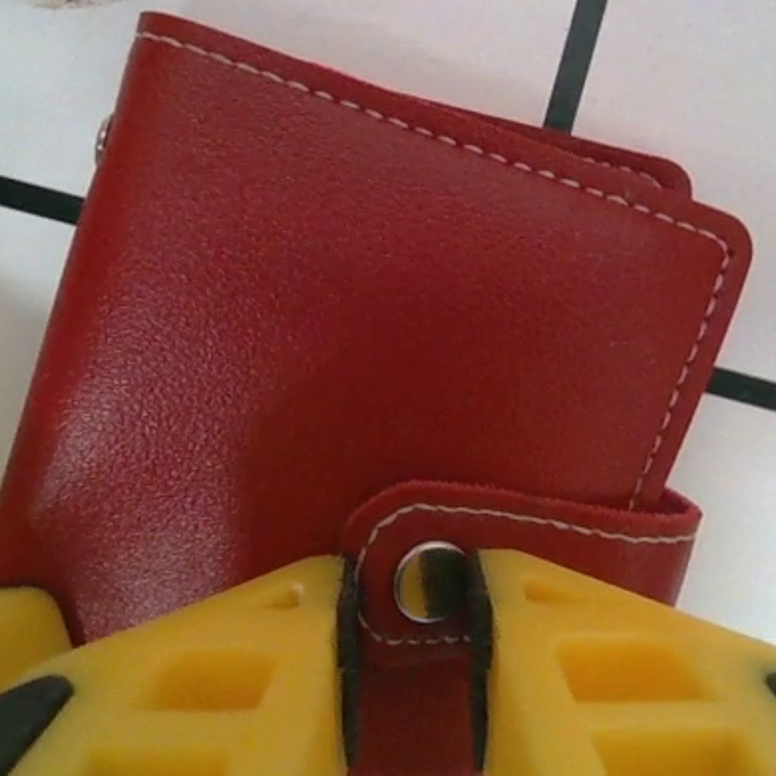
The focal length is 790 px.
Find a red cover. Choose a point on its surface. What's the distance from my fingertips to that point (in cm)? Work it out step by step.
Where the fingertips would meet: pixel (414, 596), depth ≈ 9.3 cm
Red cover: pixel (365, 323), depth ≈ 9.1 cm
Forward = object depth - fingertip depth = 9.1 - 9.3 = -0.2 cm
Right of the fingertips ≈ -0.6 cm
Down from the fingertips ≈ -3.2 cm
Straight-line distance = √(forward² + right² + down²) = √((-0.2)² + (-0.6)² + (-3.2)²) = 3.3 cm
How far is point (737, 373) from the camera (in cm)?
10.8
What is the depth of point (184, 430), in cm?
9.2
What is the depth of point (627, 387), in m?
0.092
